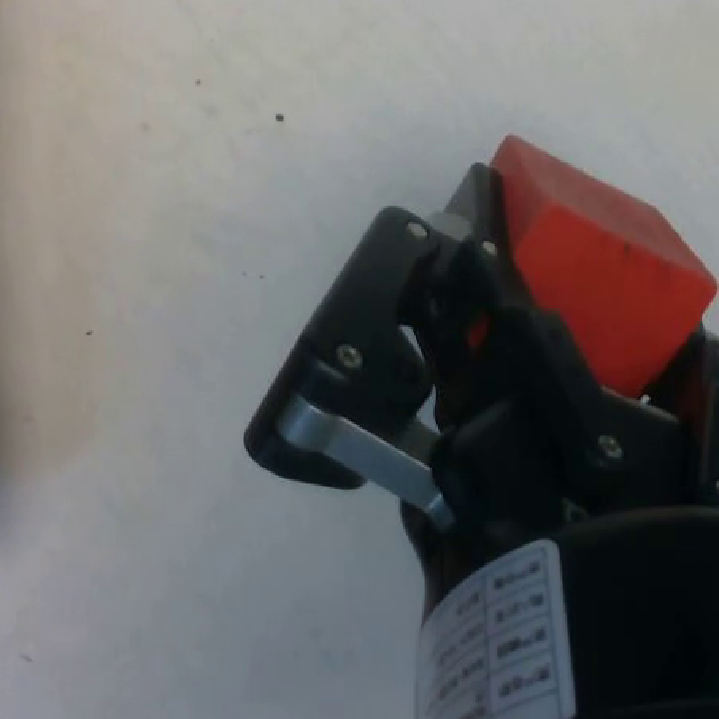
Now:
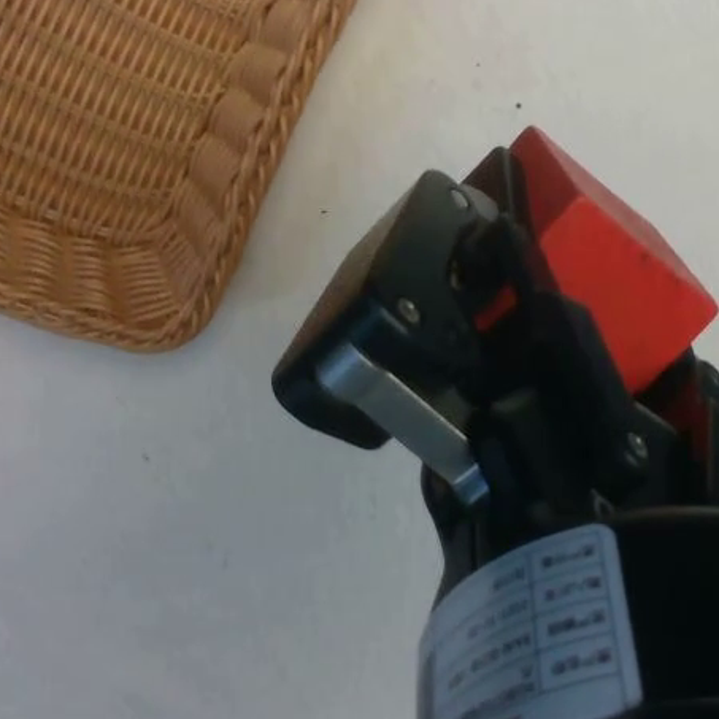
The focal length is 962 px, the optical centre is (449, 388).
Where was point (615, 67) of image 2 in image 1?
[392, 17]
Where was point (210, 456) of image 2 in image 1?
[97, 641]
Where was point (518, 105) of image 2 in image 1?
[277, 117]
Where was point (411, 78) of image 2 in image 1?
[116, 132]
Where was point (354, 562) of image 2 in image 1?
[327, 705]
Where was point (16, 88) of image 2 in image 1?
out of view
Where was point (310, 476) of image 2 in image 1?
[227, 631]
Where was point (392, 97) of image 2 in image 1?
[103, 165]
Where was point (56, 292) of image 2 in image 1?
out of view
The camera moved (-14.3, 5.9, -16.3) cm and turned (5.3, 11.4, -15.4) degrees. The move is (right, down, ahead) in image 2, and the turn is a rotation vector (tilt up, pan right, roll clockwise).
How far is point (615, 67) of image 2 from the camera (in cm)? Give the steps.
In image 1: (392, 17)
Lens distortion: small
Without the rotation = (392, 17) rotated by (-5.3, -11.4, 15.4) degrees = (292, 81)
Parallax in x = 292 - 615 = -323 px
Pixels from centre = 292 - 449 = -157 px
Depth = (focal length · move right - pixels from centre · move ahead) / parallax = (962 · (-14.3) - (-157) · (-16.3)) / (-323) = (-13756.6 - 2559.1) / (-323) = -16315.7 / (-323) = 50.5 cm
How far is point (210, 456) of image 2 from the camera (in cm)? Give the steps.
In image 1: (97, 641)
Lens distortion: small
Without the rotation = (97, 641) rotated by (-5.3, -11.4, 15.4) degrees = (-230, 626)
Parallax in x = -230 - 210 = -440 px
Pixels from centre = -230 - 449 = -679 px
Depth = (focal length · move right - pixels from centre · move ahead) / parallax = (962 · (-14.3) - (-679) · (-16.3)) / (-440) = (-13756.6 - 11067.7) / (-440) = -24824.3 / (-440) = 56.4 cm
